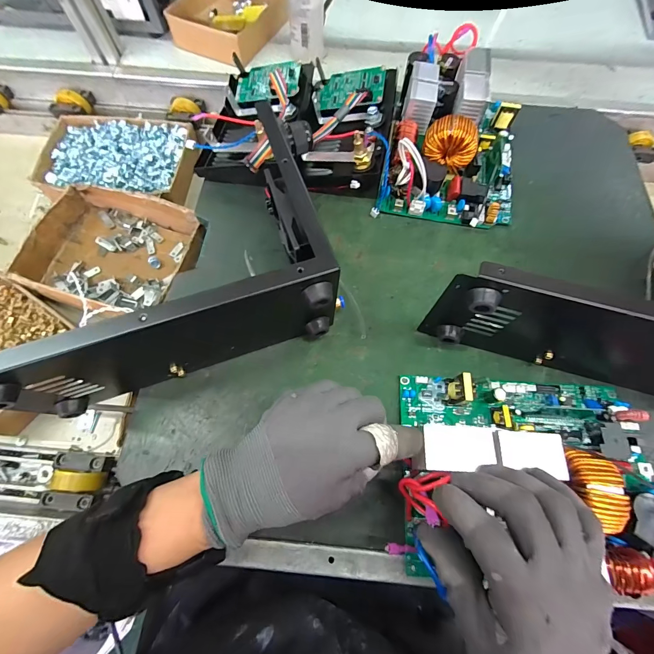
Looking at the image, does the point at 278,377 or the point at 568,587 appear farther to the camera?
the point at 278,377

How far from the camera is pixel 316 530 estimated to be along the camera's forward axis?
0.285 metres

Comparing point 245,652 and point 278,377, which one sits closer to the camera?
point 245,652

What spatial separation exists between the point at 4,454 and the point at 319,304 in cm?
39.5

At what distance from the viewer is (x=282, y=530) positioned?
0.288m

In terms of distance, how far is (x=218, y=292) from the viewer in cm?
23.4

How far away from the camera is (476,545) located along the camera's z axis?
0.582 ft

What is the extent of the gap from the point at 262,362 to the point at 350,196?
24.4 cm

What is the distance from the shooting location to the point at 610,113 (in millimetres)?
502

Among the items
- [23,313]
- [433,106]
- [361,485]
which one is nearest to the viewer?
[361,485]

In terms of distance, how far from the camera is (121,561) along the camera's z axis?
0.196 metres

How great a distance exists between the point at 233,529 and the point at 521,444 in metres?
0.227

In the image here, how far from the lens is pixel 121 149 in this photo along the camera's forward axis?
505 millimetres

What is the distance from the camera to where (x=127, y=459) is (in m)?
0.307

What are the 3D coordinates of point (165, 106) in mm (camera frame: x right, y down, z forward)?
(-272, -373, 546)

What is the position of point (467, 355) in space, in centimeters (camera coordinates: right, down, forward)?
(15.1, 3.1, 34.6)

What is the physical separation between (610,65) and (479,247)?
1.588ft

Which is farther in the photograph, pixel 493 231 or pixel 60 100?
pixel 60 100

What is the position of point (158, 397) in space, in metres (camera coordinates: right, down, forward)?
(-0.170, 0.071, 0.327)

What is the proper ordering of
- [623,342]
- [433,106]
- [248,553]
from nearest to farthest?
[248,553] → [623,342] → [433,106]

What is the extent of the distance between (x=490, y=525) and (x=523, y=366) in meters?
0.214

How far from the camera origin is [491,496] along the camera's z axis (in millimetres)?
198

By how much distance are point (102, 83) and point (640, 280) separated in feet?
2.707
